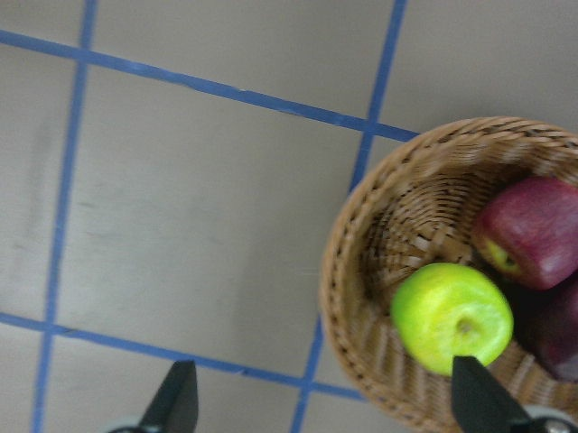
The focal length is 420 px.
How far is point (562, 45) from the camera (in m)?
0.355
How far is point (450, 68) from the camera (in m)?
0.359
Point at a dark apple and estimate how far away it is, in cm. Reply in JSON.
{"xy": [525, 232], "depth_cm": 32.1}
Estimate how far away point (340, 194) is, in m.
0.378
